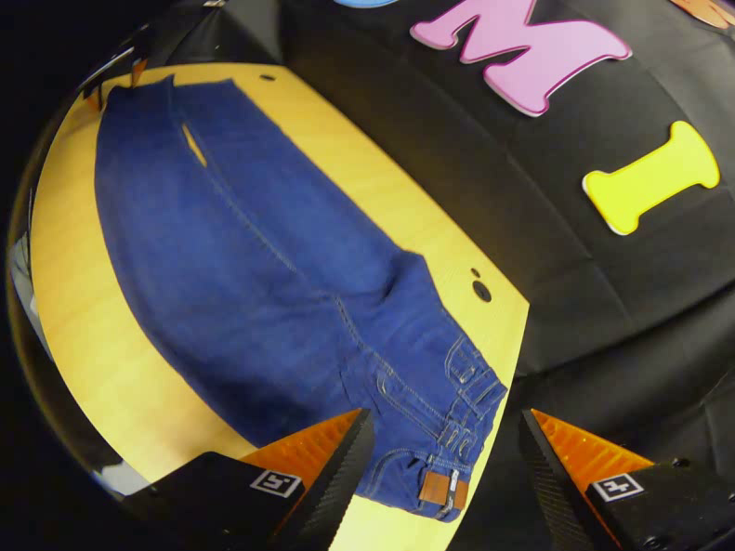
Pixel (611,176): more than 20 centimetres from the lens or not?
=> Yep.
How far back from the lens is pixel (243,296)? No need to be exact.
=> Roughly 25 centimetres from the viewpoint.
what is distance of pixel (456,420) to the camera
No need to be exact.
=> 29 centimetres.
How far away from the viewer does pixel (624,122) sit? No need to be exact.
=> I'd estimate 30 centimetres.
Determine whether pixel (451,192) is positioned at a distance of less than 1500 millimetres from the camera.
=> Yep.
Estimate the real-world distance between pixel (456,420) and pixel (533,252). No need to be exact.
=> It's about 45 centimetres.
